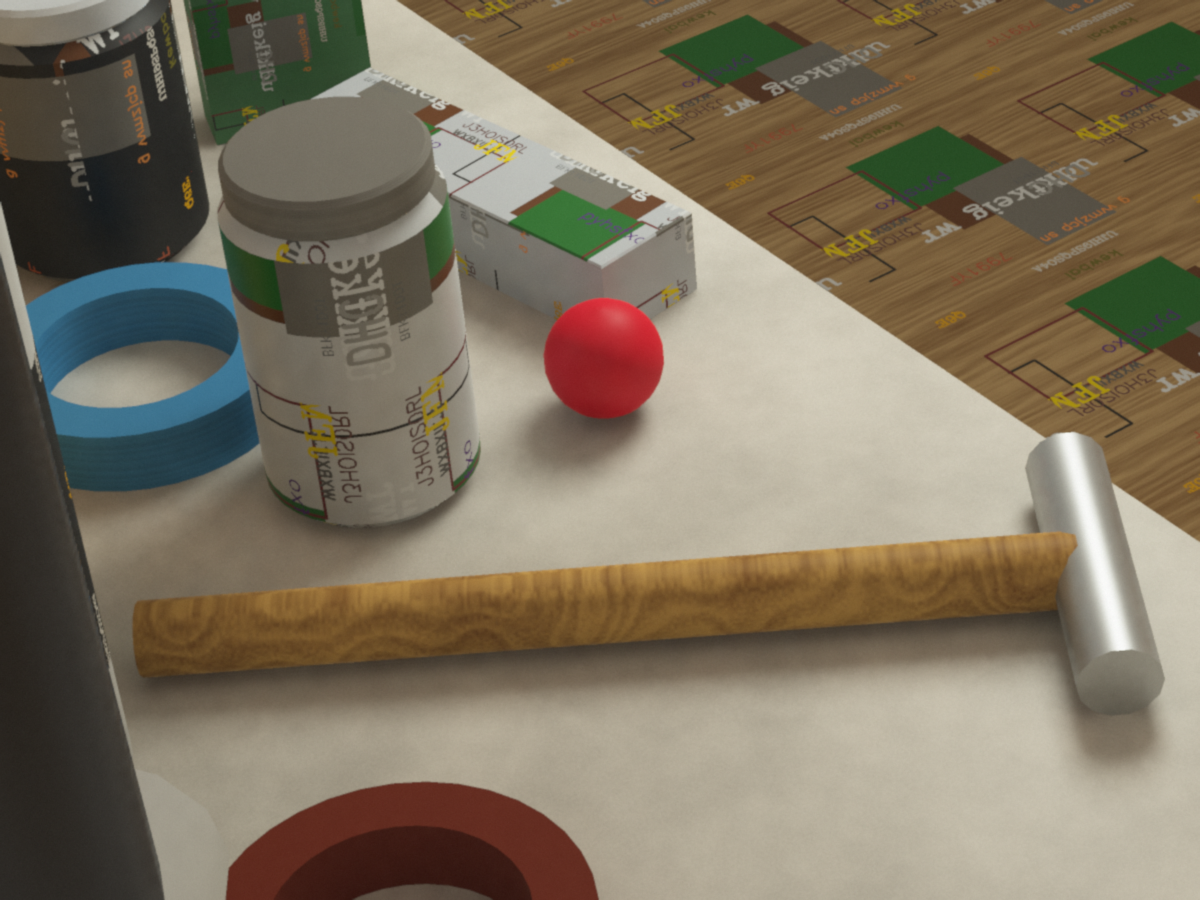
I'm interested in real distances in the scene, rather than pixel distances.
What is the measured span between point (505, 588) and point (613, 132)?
5.270 feet

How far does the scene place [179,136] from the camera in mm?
1096

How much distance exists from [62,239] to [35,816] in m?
0.57

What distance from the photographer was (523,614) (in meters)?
0.90

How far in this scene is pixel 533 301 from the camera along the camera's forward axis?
1.07 m

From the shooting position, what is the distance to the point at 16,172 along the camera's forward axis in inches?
42.50

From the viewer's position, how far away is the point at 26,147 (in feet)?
3.51

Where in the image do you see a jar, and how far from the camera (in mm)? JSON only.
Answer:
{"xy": [349, 310], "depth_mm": 911}

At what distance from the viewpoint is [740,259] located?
1.09 metres

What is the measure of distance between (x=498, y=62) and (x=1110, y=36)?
1.816 ft

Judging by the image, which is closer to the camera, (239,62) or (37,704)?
(37,704)

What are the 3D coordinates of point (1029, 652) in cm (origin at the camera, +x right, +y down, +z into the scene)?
(13.6, 6.4, 89.4)

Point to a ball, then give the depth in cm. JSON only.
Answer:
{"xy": [603, 358], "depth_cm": 98.3}

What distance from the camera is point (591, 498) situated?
0.97m

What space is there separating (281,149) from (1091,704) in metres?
0.31

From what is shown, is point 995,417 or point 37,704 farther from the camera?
point 995,417

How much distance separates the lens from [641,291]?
1.05m

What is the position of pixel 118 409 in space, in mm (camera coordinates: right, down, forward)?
(-170, -14, 998)
